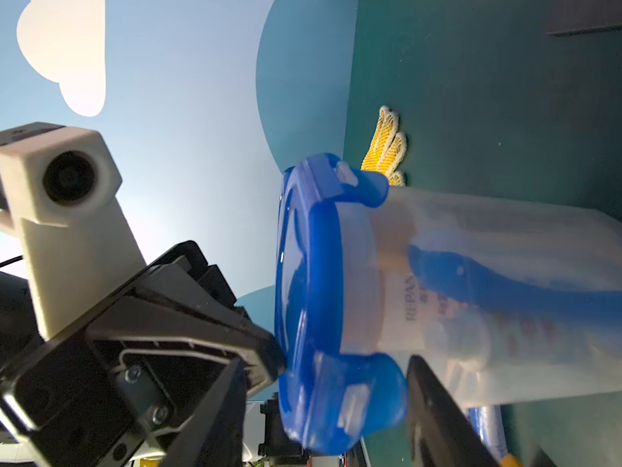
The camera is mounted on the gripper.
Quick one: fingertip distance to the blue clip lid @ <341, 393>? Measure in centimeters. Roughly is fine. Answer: around 1 centimeter
